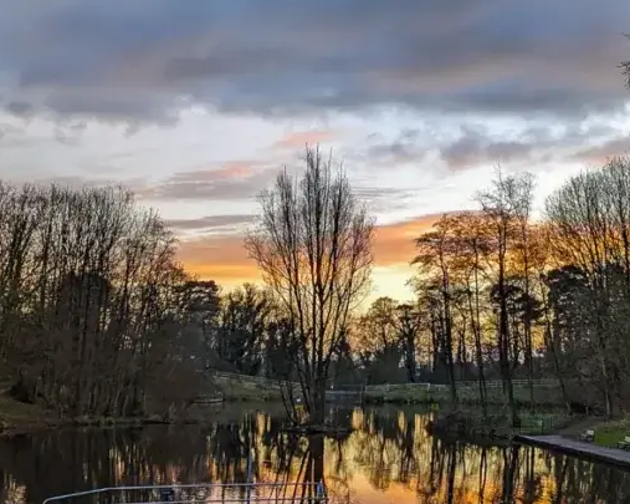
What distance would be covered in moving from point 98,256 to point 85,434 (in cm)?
1297

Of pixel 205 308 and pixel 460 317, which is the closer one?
pixel 460 317

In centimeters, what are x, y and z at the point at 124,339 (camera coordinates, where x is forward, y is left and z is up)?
(4920, 1136, -522)

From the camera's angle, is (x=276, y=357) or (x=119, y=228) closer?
(x=119, y=228)

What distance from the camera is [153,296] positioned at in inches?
2036

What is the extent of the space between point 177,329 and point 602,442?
2955 centimetres

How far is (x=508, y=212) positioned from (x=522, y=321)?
11.7 metres

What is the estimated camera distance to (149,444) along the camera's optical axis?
120 feet

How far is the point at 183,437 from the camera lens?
4038 cm

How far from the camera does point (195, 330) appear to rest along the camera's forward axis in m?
67.8

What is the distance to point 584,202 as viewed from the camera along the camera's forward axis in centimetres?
4529

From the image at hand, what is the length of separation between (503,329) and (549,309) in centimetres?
1316

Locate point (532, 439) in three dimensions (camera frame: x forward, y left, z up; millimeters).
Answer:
(35246, -9497, -8186)

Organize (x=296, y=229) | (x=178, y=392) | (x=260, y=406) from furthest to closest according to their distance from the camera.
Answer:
(x=260, y=406), (x=178, y=392), (x=296, y=229)

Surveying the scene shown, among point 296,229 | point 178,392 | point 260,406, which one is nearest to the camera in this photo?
point 296,229

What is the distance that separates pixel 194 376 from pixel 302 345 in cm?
1484

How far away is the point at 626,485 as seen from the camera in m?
23.2

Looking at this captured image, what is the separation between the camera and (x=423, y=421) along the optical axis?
5112 centimetres

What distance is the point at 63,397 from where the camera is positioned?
47.0m

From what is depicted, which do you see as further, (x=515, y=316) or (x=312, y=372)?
(x=515, y=316)

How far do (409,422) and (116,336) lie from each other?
723 inches

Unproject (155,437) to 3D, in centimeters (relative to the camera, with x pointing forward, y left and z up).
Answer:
(3998, 773, -903)

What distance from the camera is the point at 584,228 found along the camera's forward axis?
4551cm
